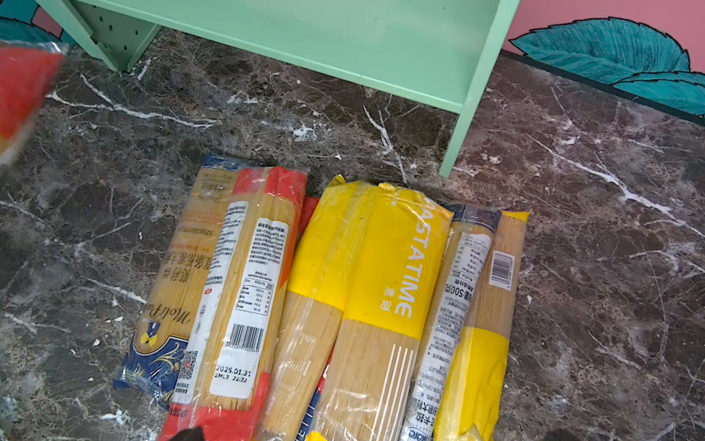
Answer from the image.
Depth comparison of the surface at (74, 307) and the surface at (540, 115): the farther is the surface at (540, 115).
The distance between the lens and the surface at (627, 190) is 42.0 centimeters.
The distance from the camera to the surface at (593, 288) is 37.3 centimeters.
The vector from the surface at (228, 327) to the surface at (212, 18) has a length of 30.5 centimeters.
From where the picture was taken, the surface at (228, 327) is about 30.9 centimeters away.
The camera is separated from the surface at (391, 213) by 36.0 centimeters.
